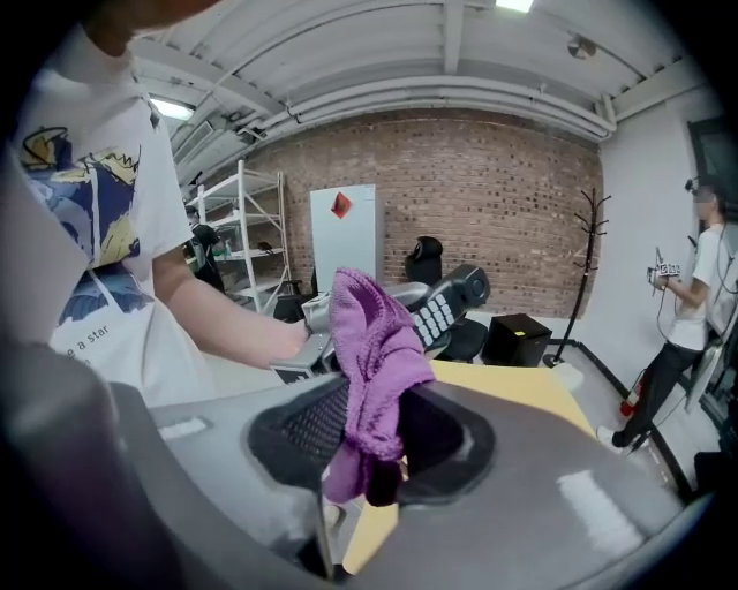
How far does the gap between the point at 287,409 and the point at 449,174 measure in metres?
2.003

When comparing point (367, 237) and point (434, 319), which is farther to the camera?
point (367, 237)

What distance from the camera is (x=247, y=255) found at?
5.027 feet

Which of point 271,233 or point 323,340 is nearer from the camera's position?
point 323,340

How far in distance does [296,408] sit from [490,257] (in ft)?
6.631

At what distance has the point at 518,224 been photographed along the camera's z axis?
4.586 feet

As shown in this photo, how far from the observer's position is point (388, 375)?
8.9cm

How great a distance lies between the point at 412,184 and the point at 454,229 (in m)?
0.630

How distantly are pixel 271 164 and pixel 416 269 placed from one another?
2.394 meters

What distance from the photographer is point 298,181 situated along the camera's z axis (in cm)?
185.0

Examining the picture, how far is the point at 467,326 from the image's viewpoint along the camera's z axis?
4.440 feet

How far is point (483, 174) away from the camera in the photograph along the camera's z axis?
1347 millimetres

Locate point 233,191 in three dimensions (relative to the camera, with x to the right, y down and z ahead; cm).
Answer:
(-185.0, -133.4, 173.3)

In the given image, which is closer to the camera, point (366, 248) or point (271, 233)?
point (366, 248)

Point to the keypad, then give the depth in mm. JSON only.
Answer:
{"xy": [436, 314], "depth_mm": 169}

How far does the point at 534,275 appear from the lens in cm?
149.8

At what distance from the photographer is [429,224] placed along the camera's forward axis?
5.451 feet

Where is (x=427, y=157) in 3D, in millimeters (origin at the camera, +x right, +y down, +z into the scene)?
(538, -1358, 1440)
